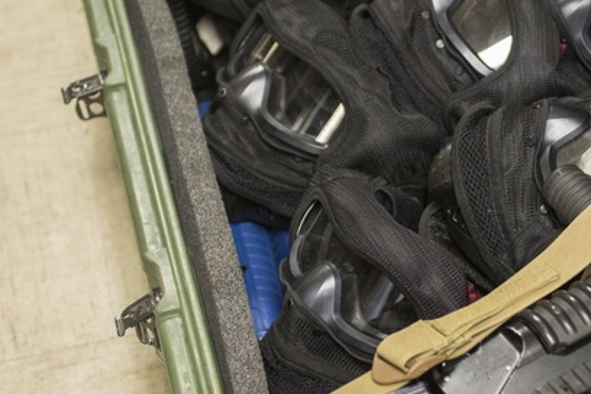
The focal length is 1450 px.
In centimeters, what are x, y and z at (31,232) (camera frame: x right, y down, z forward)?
(-38, 5, 216)

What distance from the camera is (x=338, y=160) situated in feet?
5.44

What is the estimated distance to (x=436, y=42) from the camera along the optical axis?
1704 millimetres

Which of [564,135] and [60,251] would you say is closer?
[564,135]

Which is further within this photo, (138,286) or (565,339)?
(138,286)

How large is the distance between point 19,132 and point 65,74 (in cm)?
13

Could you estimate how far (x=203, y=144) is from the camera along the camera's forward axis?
1688 millimetres

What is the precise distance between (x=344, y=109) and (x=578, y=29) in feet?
0.96

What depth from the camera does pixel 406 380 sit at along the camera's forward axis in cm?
134

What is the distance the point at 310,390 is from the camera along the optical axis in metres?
1.55

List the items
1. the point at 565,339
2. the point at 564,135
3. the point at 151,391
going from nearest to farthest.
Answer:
the point at 565,339
the point at 564,135
the point at 151,391

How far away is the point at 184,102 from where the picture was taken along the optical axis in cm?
173

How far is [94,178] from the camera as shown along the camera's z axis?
2.21 metres

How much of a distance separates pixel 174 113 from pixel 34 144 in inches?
23.5

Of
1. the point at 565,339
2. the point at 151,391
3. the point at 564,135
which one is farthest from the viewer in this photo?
the point at 151,391

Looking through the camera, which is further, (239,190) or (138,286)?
(138,286)

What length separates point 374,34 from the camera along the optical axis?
1.76m

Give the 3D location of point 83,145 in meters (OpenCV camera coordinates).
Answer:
(-0.32, -0.08, 2.24)

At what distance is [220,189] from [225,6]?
0.84 ft

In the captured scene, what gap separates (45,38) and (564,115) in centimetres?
107

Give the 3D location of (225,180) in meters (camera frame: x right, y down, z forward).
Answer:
(-0.08, -0.02, 1.74)

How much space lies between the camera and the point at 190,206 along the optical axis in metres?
1.64

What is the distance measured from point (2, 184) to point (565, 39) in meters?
0.93
